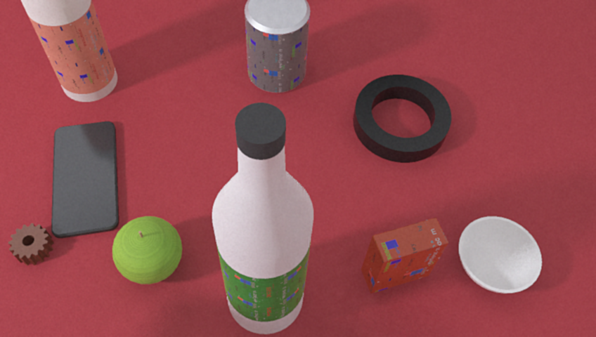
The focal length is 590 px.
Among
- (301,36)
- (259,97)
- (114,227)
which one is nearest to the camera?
(114,227)

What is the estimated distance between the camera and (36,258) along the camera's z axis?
607mm

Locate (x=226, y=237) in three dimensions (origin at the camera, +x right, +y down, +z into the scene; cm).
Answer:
(-5.1, 5.0, 42.4)

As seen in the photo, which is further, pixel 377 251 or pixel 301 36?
pixel 301 36

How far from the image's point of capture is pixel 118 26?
0.79 metres

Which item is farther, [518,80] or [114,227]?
[518,80]

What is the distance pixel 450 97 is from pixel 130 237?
426 mm

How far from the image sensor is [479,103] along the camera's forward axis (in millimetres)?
744

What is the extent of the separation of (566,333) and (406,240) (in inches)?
7.94

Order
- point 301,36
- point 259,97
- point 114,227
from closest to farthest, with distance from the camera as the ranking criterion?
point 114,227 → point 301,36 → point 259,97

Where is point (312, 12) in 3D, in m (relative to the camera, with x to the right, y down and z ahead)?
(0.020, -0.215, 0.817)

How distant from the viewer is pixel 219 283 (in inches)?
23.91

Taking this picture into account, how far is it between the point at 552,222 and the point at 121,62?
554mm

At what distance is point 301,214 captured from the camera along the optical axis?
1.386 ft

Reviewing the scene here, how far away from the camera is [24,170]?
0.67 metres

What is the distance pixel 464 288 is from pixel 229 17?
465 millimetres

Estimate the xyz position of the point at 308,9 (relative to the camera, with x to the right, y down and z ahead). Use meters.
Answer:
(0.012, -0.180, 0.667)

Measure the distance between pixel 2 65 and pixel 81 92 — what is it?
12.8 centimetres

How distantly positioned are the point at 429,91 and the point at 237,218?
393mm

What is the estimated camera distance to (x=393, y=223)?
651 mm

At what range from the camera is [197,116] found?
71.7 cm

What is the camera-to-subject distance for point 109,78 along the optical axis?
71.6cm

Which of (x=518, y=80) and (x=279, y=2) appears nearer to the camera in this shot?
(x=279, y=2)
